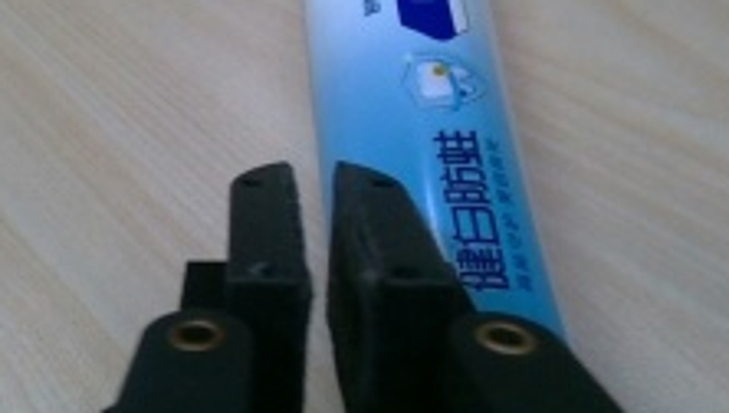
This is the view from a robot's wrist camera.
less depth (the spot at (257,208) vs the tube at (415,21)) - the spot at (257,208)
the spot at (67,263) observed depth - 0.157 metres
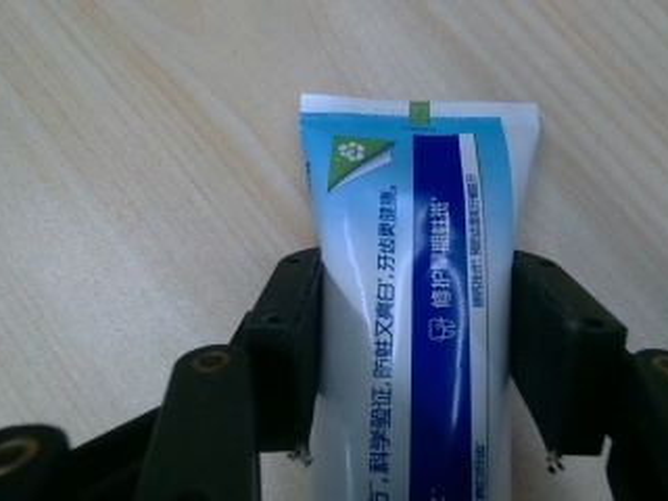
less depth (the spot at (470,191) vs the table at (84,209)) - the spot at (470,191)
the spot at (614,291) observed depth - 0.107 metres
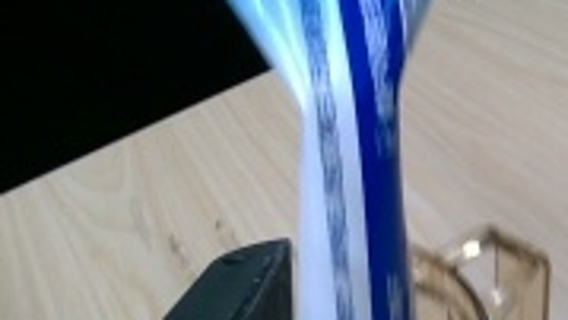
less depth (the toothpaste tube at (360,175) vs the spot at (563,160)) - the toothpaste tube at (360,175)
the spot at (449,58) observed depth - 0.413 metres
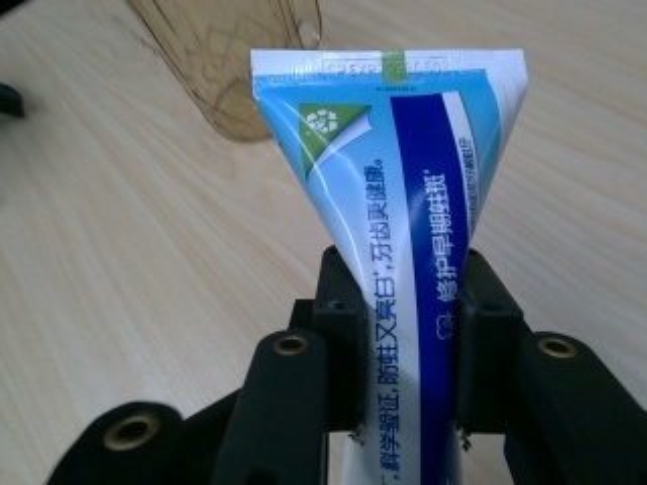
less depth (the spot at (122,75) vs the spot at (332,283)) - the spot at (332,283)
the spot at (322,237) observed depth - 0.225 metres
